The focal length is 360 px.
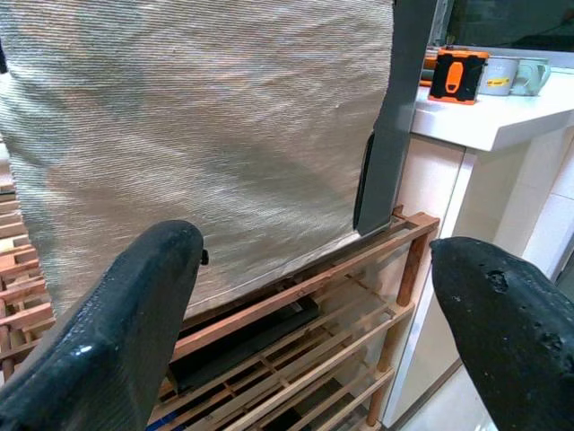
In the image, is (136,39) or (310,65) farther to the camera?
(310,65)

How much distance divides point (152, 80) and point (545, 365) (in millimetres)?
243

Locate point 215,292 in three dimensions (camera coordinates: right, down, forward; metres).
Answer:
(-0.067, 0.076, 0.335)

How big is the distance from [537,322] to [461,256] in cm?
2.4

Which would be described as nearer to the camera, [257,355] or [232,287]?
[232,287]

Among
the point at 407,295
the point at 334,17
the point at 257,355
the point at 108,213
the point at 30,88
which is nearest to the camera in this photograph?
the point at 30,88

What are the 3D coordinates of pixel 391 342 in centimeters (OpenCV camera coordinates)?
(19.8, 25.2, 68.8)

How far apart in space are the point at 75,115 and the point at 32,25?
0.049 m

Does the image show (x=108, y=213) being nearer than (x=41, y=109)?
No

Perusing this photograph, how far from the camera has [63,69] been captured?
0.205 m

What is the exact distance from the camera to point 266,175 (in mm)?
320

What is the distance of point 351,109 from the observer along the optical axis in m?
0.349

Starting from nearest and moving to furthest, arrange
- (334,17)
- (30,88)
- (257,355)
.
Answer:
(30,88)
(334,17)
(257,355)

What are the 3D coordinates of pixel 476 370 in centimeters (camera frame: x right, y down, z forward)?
(4.2, 3.6, 8.0)

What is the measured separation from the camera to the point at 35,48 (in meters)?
0.198

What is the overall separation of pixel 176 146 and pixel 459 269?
22.0 centimetres

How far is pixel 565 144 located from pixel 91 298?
38.96 inches

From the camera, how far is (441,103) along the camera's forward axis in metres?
0.612

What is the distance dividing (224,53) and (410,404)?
85.7cm

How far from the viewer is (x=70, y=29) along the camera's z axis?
20.0cm

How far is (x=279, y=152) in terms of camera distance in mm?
316

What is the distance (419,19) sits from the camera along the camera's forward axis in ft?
1.244

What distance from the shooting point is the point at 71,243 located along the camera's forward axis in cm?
24.7
